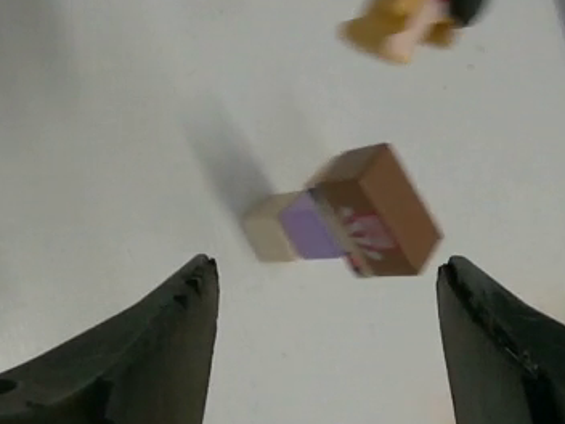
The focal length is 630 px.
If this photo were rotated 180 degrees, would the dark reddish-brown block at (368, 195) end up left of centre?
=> Yes
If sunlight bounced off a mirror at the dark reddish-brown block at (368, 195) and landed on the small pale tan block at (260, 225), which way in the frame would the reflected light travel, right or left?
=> Left
